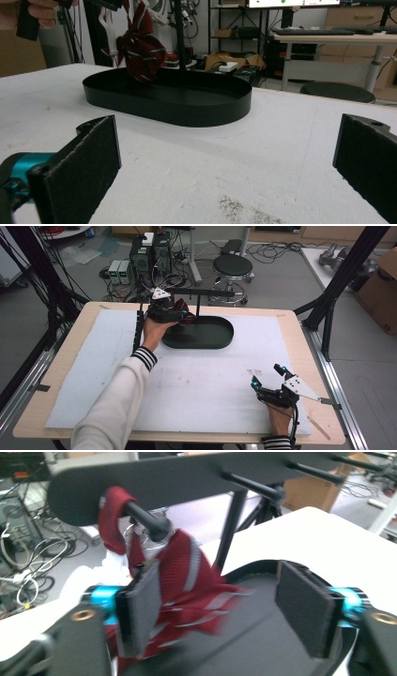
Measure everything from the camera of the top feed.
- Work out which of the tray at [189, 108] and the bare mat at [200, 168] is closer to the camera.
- the bare mat
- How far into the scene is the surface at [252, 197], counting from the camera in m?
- 0.18 meters
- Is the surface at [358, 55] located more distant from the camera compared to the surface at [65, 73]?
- yes
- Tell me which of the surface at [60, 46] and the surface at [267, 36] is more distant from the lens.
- the surface at [267, 36]
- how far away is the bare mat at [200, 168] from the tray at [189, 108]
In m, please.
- 0.09 meters
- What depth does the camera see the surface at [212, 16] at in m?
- 3.29 meters
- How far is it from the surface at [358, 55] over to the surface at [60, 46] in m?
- 2.65 meters
